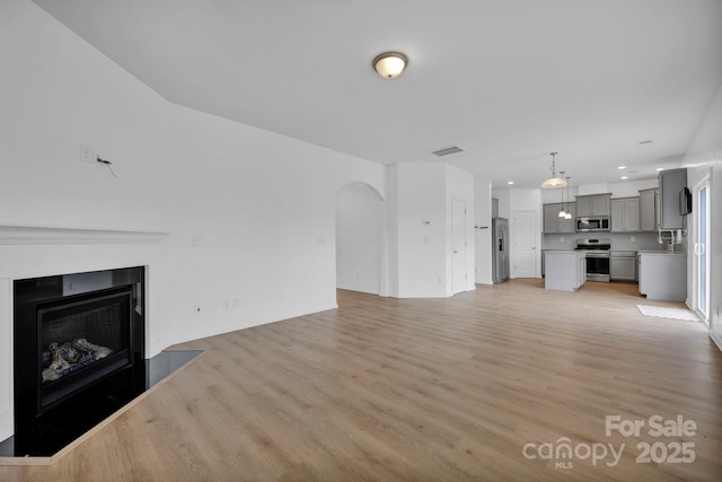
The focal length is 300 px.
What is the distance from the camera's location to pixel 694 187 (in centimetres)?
479

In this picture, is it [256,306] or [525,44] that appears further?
[256,306]

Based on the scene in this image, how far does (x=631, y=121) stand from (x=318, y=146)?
14.9 feet

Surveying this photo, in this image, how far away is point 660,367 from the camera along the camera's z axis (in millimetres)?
2836

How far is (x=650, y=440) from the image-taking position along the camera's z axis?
6.01 ft

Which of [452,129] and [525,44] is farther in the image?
[452,129]

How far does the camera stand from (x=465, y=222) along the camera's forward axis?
7.25 metres

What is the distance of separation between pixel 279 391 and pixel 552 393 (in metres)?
2.17

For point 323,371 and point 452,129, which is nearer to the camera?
point 323,371

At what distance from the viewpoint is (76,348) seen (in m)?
2.59

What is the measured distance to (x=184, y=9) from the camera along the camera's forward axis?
84.4 inches

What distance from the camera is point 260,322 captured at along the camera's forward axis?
438 cm

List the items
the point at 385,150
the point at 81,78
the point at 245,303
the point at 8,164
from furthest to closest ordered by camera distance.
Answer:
the point at 385,150, the point at 245,303, the point at 81,78, the point at 8,164

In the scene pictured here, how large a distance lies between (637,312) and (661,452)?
4344 millimetres

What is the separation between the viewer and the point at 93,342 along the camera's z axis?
273 cm

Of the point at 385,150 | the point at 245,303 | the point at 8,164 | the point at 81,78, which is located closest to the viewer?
the point at 8,164

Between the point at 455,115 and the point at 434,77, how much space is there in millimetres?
1062

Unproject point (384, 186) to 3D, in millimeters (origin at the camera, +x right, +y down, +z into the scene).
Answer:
(501, -1173, 6559)

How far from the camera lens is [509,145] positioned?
5191 millimetres

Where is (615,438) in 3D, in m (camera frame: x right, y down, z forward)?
(1.55, 1.21, 1.85)

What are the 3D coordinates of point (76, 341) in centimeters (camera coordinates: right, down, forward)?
(-243, 86, 259)

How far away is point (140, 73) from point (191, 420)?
3.17 m

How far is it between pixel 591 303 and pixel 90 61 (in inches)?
311
